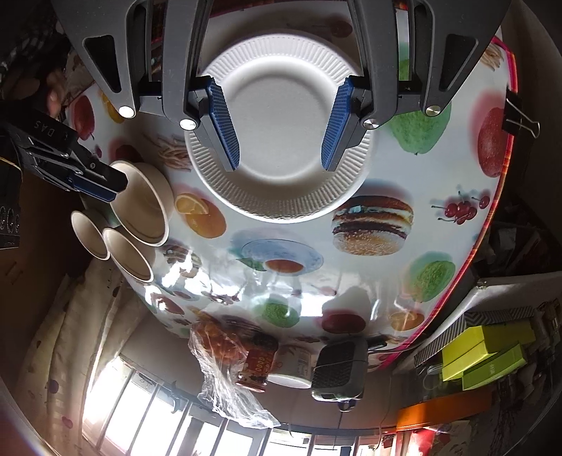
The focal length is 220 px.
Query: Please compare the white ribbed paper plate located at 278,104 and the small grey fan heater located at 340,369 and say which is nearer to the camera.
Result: The white ribbed paper plate
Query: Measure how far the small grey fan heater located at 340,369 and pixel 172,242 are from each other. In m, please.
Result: 0.372 meters
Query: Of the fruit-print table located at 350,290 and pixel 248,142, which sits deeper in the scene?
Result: The fruit-print table located at 350,290
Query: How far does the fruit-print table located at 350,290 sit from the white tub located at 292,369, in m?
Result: 0.266 meters
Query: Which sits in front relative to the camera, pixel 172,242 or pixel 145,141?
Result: Pixel 145,141
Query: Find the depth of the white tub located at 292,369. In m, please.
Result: 0.400 meters
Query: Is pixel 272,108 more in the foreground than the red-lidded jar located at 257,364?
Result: Yes
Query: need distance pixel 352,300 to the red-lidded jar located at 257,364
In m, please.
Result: 0.257 meters
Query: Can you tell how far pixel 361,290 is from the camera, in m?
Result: 0.290 meters
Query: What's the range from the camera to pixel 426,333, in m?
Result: 0.395 meters
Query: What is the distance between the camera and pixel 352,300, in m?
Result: 0.307 meters
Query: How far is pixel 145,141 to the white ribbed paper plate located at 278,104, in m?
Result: 0.183 meters
